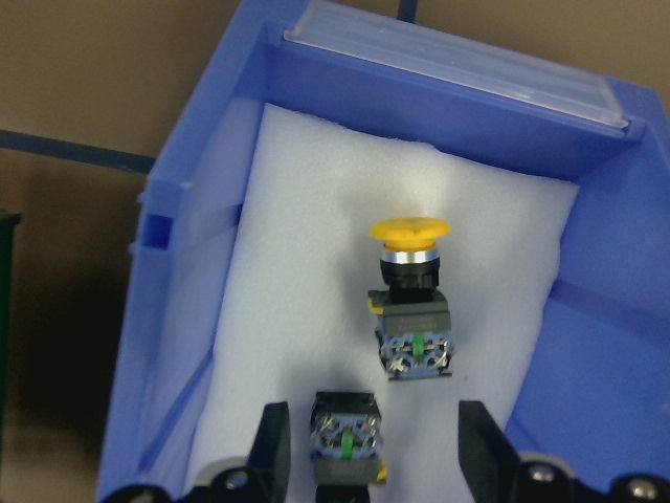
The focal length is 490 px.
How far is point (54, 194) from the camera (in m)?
0.29
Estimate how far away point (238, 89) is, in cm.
19.5
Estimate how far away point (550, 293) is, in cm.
27.9
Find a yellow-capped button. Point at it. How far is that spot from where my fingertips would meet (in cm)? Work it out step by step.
Where the fingertips would meet: at (372, 427), depth ~ 16.0 cm
Yellow-capped button: at (408, 233), depth ~ 23.3 cm
Ahead = object depth - fingertip depth = 23.3 - 16.0 = 7.3 cm
Right of the fingertips ~ 2.2 cm
Down from the fingertips ~ -6.6 cm
Straight-line distance = sqrt(ahead**2 + right**2 + down**2) = sqrt(7.3**2 + 2.2**2 + (-6.6)**2) = 10.1 cm
